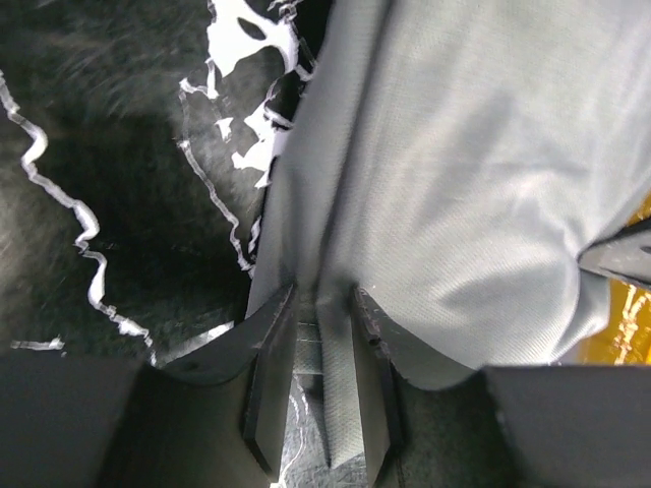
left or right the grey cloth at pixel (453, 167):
Right
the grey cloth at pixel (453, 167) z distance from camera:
0.170 m
